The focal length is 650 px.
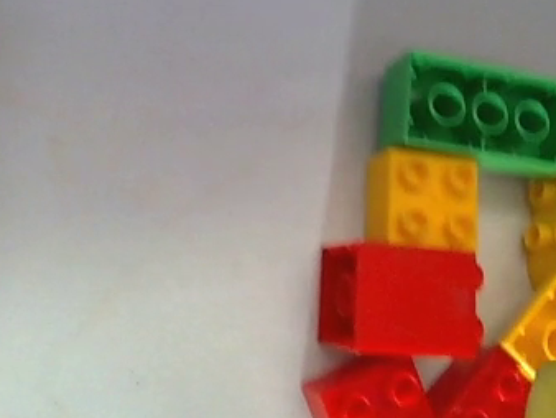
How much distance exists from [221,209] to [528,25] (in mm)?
144

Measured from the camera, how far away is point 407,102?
212mm

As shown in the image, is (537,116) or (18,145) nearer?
(18,145)

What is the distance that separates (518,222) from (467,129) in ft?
0.15

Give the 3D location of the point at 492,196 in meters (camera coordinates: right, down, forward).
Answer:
(0.078, -0.005, 0.242)

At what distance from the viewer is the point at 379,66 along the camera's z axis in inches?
9.27

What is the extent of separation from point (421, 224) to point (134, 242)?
9.1 cm

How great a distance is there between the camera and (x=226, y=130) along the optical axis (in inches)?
8.53

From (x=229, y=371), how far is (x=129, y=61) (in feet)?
0.35

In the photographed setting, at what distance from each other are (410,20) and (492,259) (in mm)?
92

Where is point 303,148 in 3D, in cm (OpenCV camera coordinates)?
(0.8, -2.1, 22.4)

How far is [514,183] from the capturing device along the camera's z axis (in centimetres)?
24.5

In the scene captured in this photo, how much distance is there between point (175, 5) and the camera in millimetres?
216

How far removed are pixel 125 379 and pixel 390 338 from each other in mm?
81

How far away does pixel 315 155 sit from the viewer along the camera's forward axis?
0.23m

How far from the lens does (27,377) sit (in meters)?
0.19

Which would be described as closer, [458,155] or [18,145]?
[18,145]

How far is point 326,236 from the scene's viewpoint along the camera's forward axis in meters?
0.22

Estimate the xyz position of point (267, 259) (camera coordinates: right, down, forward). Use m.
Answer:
(-0.004, 0.016, 0.216)

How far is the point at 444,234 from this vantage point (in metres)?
0.21
